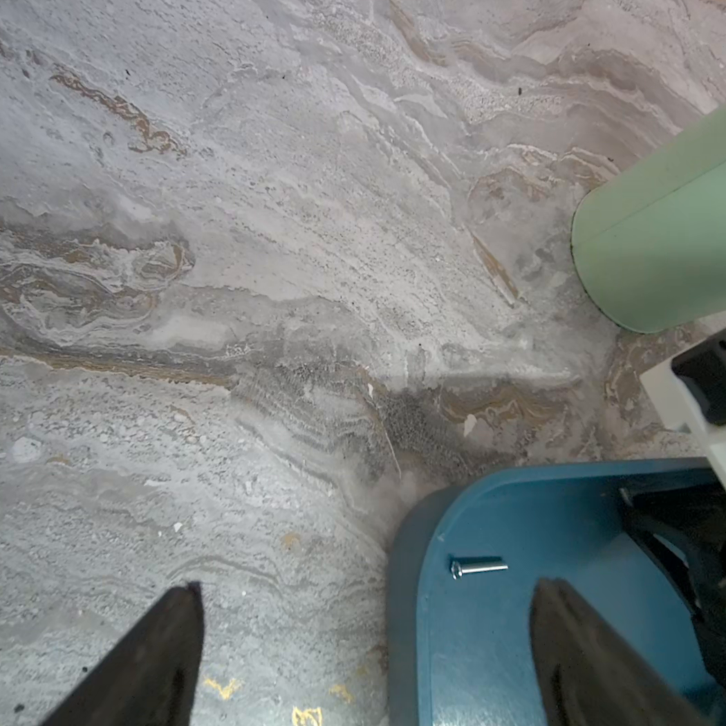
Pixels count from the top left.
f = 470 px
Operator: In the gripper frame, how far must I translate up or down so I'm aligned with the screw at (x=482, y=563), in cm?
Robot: 11.9 centimetres down
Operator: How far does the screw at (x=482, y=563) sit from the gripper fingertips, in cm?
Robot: approx. 16.8 centimetres
